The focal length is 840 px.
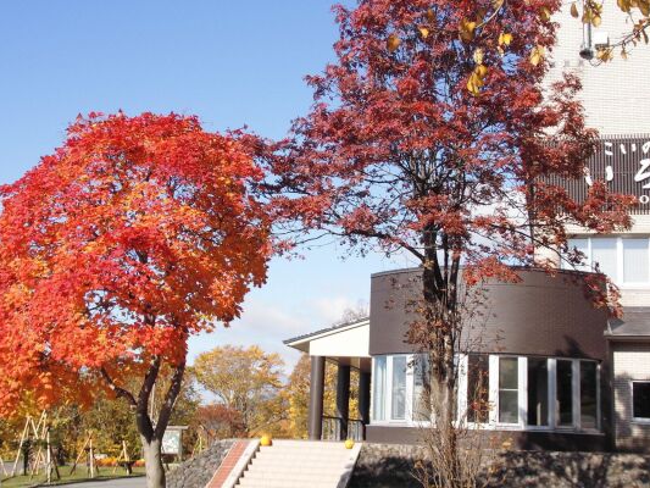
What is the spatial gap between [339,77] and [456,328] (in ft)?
15.2

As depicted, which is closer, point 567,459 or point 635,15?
point 567,459

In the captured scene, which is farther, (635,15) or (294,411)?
(294,411)

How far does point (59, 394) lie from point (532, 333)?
1131 centimetres

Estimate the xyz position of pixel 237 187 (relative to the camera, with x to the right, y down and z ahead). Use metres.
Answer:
(-1.43, -0.93, 13.77)

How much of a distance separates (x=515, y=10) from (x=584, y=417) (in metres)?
10.9

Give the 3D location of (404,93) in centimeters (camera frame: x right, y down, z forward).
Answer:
(122, -232, 1289)

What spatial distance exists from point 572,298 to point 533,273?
1.19 metres

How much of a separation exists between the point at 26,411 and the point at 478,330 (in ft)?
34.6

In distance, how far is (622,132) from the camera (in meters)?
23.6

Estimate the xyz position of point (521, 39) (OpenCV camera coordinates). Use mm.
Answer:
(3216, -3347, 13660)

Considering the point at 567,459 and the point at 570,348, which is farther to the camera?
the point at 570,348

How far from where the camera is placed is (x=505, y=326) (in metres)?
19.7

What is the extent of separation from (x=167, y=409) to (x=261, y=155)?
4615 millimetres

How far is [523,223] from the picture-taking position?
45.5ft

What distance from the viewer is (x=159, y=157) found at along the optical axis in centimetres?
1308

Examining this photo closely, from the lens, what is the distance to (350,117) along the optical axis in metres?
13.5

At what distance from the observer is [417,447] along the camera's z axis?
17933 millimetres

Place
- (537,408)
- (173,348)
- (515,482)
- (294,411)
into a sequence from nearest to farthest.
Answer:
(173,348) → (515,482) → (537,408) → (294,411)

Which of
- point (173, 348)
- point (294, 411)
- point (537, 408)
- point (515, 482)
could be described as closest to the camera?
point (173, 348)

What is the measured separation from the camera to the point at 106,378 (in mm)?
13044

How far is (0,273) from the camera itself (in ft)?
42.1

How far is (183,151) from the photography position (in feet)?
42.7
